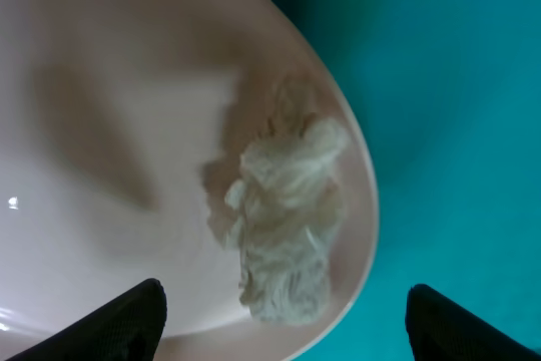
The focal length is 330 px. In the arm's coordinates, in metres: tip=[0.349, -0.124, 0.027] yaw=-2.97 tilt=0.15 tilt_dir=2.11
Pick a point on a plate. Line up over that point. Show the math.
Plate: pixel (120, 89)
Where the gripper would land: (284, 293)
Offset right in the image ≈ -0.041 m
Offset up in the image ≈ 0.054 m
Image right, in the arm's axes = (cos(yaw), sin(yaw)) = (cos(-2.97), sin(-2.97)) = (-0.985, -0.171)
Image up, in the arm's axes = (-sin(yaw), cos(yaw)) = (0.171, -0.985)
Move = offset right × image right + offset up × image up = -0.041 × (-0.985, -0.171) + 0.054 × (0.171, -0.985) = (0.050, -0.046) m
New position = tip + move = (0.349, -0.124) + (0.050, -0.046) = (0.399, -0.170) m
Length of the move = √(0.050² + (-0.046)²) = 0.068 m
Lined up already (within 0.02 m)? 0.068 ≥ 0.02, so no
